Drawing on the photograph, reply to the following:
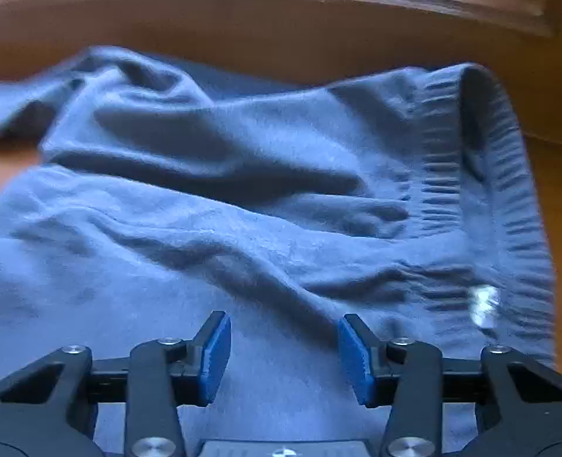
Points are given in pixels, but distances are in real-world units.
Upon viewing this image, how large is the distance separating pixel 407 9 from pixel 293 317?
0.213 m

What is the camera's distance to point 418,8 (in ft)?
0.799

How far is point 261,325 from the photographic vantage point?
14.0cm

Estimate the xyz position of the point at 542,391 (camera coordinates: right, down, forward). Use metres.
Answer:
(0.049, 0.031, 0.068)

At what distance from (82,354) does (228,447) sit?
45mm

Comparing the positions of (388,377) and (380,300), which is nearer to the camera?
(388,377)

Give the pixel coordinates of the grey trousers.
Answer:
(185,206)

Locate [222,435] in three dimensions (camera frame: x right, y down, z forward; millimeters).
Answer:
(-18, 63, 122)

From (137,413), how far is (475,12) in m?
0.280

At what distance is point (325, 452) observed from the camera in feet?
0.183

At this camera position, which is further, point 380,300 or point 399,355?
point 380,300

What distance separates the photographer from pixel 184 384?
0.085 metres

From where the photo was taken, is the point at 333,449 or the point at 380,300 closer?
the point at 333,449

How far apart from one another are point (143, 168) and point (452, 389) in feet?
0.617

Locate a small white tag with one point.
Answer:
(485, 301)

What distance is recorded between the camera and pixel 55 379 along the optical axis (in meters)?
0.077

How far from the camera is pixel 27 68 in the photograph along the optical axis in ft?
1.237

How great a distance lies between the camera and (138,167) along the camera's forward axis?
0.723 ft

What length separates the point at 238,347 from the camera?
0.137m
